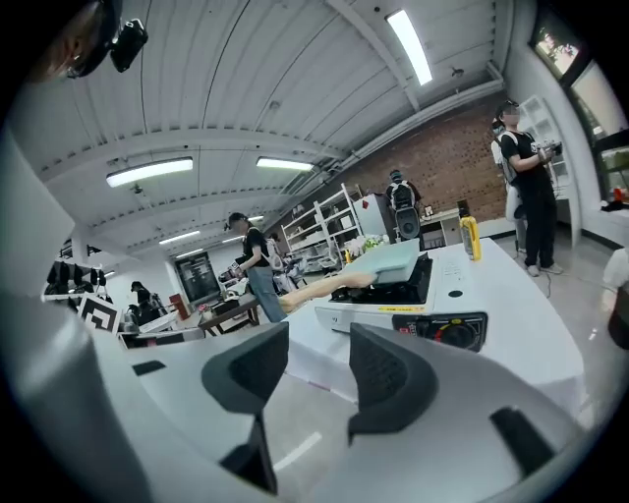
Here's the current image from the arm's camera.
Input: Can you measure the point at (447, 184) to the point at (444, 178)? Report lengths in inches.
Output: Approximately 4.9 in.
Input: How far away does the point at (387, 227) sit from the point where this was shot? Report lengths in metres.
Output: Approximately 2.807 m.
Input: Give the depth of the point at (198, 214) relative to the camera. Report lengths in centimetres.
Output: Approximately 339.4 cm.
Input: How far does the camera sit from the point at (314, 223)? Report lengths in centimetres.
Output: Approximately 448.1 cm.
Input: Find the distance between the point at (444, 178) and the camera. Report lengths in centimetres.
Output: Approximately 212.6 cm.
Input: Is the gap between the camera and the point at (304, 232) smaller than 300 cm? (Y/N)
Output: N.
